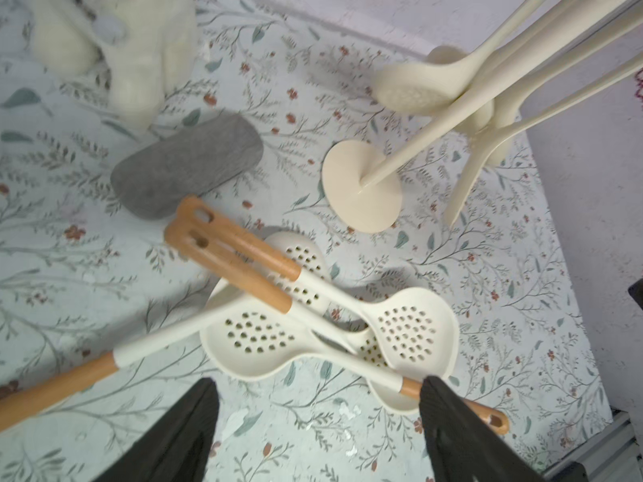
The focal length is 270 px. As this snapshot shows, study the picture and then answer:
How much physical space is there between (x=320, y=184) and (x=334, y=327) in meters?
0.179

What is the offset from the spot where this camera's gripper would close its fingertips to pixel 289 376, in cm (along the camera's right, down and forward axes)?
(-3.8, 8.9, 20.2)

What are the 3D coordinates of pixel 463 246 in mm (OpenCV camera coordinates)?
(237, 8, 448)

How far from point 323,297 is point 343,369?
0.091 metres

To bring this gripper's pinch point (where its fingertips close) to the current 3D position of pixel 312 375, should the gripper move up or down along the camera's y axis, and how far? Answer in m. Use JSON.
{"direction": "down", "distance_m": 0.094}

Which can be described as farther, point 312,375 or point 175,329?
point 312,375

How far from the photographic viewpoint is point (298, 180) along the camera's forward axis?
0.359 metres

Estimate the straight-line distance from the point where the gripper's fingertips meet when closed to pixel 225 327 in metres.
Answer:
0.201

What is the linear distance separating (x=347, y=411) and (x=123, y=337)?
0.243m

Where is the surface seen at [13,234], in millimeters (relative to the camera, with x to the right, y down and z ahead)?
(-270, -5, 239)

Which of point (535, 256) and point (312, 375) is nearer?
point (312, 375)

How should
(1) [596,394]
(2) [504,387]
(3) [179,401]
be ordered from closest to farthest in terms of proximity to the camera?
(3) [179,401]
(2) [504,387]
(1) [596,394]

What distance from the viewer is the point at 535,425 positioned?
0.429 meters

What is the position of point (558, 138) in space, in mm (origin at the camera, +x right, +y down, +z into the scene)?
(562, -228, 628)

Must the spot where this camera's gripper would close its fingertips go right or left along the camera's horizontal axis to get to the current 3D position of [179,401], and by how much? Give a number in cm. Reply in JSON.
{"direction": "left", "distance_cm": 4.4}

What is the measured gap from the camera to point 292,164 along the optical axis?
1.184 feet

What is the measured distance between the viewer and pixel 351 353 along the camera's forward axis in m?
0.313

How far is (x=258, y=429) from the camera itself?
0.907 ft

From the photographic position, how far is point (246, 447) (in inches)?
10.58

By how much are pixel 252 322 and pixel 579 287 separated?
0.729 metres

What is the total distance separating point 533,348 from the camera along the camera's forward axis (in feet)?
1.524

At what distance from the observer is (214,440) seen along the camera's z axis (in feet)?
0.855

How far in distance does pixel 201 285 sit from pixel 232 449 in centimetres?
15.3

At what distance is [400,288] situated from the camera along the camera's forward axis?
1.255ft

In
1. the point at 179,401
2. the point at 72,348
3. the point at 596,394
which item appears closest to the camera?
the point at 179,401

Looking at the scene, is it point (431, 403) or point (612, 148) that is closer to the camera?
point (431, 403)

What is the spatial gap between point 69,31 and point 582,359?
0.872 m
